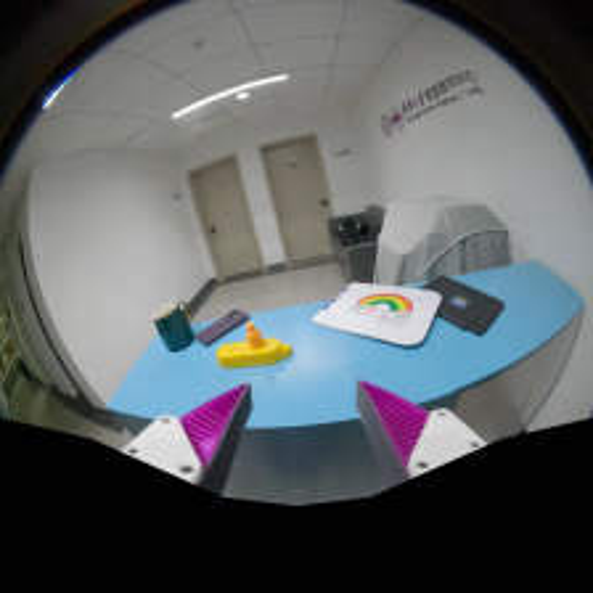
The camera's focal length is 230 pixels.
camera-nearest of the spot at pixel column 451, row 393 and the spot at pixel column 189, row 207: The spot at pixel column 451, row 393
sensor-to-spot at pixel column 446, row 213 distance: 0.75 meters
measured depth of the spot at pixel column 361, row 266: 1.83 meters
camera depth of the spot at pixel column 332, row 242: 3.34 meters
